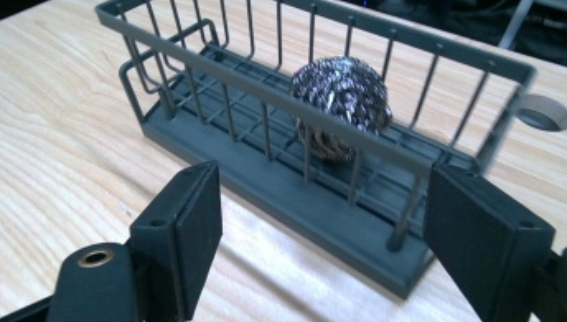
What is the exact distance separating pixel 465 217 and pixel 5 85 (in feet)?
1.347

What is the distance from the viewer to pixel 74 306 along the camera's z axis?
55mm

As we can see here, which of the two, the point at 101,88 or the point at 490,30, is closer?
the point at 101,88

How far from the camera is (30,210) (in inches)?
9.80

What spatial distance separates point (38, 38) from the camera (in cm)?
40.1

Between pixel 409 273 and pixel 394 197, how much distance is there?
0.149ft

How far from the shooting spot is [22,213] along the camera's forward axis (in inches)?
9.72

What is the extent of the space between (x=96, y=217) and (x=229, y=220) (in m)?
0.091

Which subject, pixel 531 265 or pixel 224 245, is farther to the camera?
pixel 224 245

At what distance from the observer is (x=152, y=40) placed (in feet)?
0.654

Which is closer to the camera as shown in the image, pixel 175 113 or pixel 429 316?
pixel 429 316

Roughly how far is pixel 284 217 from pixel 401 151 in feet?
0.359

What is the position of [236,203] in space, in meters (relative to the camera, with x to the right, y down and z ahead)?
(-0.032, 0.029, 0.246)

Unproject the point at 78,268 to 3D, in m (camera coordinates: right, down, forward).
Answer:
(-0.036, 0.019, 0.063)

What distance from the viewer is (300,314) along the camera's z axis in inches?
7.68

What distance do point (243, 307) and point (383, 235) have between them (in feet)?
0.295

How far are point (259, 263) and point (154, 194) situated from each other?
94 mm

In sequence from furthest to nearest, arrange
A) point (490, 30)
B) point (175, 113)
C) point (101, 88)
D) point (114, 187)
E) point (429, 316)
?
point (490, 30), point (101, 88), point (175, 113), point (114, 187), point (429, 316)

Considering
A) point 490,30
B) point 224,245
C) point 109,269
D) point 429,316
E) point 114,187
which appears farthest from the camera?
point 490,30

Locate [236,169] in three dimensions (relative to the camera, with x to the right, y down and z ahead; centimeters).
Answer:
(-3.2, 0.6, 24.7)

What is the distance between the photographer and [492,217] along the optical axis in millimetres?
73

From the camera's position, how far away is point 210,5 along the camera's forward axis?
44.5 cm

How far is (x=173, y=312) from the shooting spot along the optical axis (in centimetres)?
7.2
